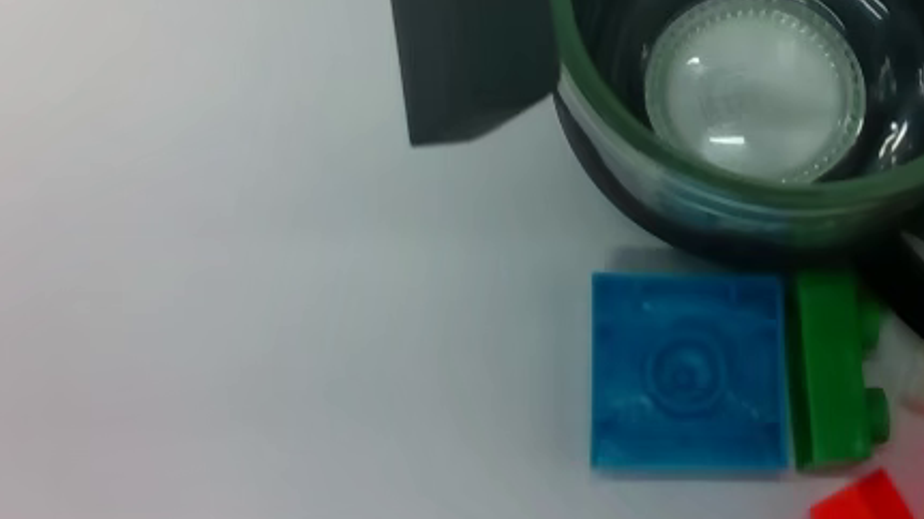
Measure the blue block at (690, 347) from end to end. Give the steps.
Real size: about 3.2 cm
Endpoints: (690, 277), (690, 470)
Size in pixels = 470 - 277 = 193 px
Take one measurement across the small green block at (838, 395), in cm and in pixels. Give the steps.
Real size: about 3.1 cm
Endpoints: (833, 272), (842, 464)
Size in pixels = sqrt((842 - 833)^2 + (464 - 272)^2) = 192 px
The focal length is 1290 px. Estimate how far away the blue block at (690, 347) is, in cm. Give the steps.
Depth = focal length * real size / size in pixels = 1290 * 3.2 / 193 = 21.4 cm
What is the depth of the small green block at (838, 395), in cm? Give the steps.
Depth = focal length * real size / size in pixels = 1290 * 3.1 / 192 = 20.8 cm
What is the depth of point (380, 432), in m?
0.218
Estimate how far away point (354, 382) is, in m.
0.220
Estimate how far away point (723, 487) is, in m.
0.217
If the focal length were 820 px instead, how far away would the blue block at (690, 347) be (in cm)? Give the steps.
Depth = focal length * real size / size in pixels = 820 * 3.2 / 193 = 13.6 cm
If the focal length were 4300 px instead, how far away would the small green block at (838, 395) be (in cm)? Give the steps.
Depth = focal length * real size / size in pixels = 4300 * 3.1 / 192 = 69.4 cm
